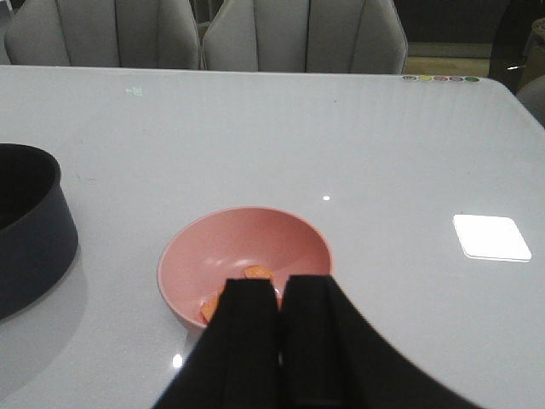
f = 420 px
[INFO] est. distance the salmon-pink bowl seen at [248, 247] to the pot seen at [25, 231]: 0.184 m
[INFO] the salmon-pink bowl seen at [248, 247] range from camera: 0.394 m
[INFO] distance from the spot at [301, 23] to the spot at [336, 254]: 0.785 m
